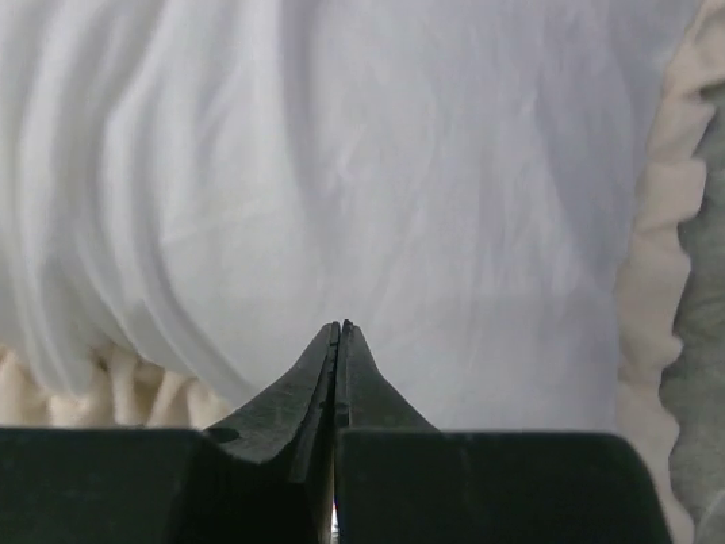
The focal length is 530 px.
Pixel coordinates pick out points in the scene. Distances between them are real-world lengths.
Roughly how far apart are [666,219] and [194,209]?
0.882ft

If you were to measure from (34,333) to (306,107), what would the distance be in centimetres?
16.2

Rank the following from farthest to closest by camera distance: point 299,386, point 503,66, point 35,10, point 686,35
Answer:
point 686,35, point 503,66, point 35,10, point 299,386

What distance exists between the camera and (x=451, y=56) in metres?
0.243

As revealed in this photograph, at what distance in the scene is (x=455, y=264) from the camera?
0.762ft

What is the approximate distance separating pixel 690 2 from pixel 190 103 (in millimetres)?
322

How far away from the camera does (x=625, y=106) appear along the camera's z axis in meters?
0.299

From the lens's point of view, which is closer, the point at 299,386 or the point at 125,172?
the point at 299,386

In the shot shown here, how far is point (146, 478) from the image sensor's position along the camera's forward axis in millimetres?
32

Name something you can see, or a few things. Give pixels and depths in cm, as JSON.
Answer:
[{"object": "pillowcase", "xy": [322, 154], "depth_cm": 22.4}]

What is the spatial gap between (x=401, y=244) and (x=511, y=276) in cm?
5.3

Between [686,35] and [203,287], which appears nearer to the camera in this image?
[203,287]

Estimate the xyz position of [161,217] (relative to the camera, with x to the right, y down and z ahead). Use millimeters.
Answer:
(-82, -22, 216)

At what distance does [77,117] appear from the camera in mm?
211

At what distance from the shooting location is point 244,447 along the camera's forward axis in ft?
0.228

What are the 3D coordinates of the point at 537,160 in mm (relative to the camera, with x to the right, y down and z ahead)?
(82, -52, 249)

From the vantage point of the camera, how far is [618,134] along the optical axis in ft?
0.957

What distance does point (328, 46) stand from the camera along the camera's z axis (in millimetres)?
227
